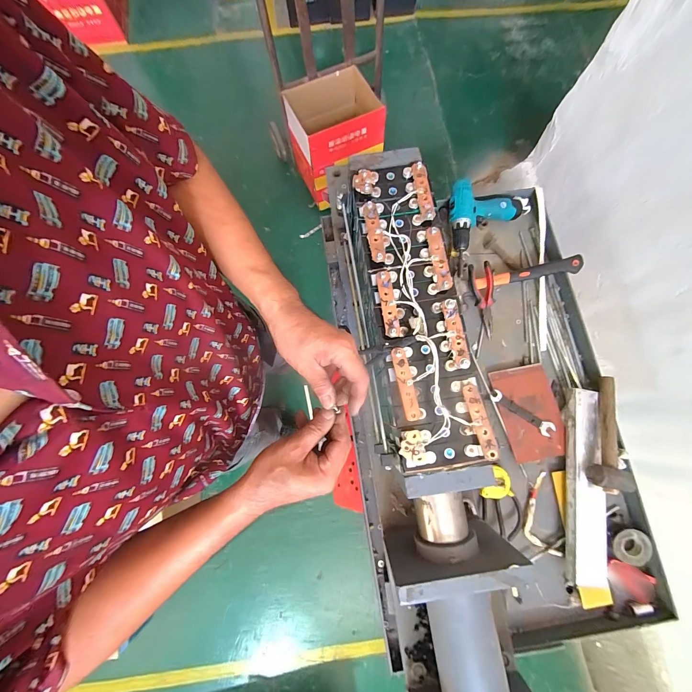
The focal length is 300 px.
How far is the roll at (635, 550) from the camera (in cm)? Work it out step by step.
Edges: (611, 548), (653, 548)
True span parallel to the image plane ~ 9.1 cm
Span in the image = 653 - 611 = 42 px
Depth = focal length * true span / span in the image = 300 * 9.1 / 42 = 65.0 cm
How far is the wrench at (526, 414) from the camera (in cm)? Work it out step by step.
Edges: (490, 394), (554, 433)
True span parallel to the image plane ~ 17.7 cm
Span in the image = sqrt((554 - 490)**2 + (433 - 394)**2) = 75 px
Depth = focal length * true span / span in the image = 300 * 17.7 / 75 = 70.8 cm
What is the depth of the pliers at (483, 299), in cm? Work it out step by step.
Edges: (485, 260), (489, 339)
True span parallel to the image plane ~ 19.9 cm
Span in the image = sqrt((489 - 485)**2 + (339 - 260)**2) = 79 px
Depth = focal length * true span / span in the image = 300 * 19.9 / 79 = 75.6 cm
